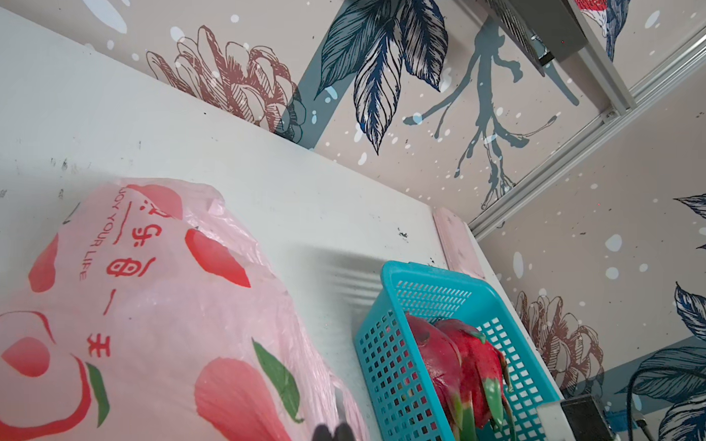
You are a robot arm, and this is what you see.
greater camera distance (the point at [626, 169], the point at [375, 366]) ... The point at [626, 169]
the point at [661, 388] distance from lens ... 649 mm
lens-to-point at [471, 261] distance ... 761 mm
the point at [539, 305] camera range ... 851 mm
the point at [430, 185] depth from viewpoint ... 863 mm
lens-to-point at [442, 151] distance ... 802 mm
